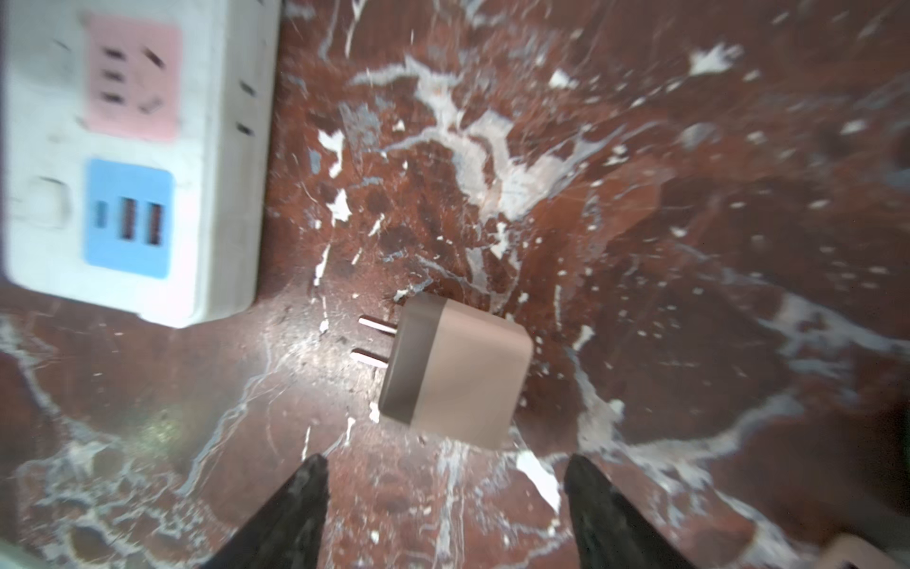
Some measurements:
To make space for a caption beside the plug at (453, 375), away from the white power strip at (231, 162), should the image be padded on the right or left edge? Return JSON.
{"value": "right"}

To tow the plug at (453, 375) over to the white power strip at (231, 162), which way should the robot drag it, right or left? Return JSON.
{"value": "left"}

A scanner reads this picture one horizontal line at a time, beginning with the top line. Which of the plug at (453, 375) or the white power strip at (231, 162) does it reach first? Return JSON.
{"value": "the white power strip"}

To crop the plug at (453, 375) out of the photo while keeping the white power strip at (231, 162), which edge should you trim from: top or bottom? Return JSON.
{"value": "bottom"}

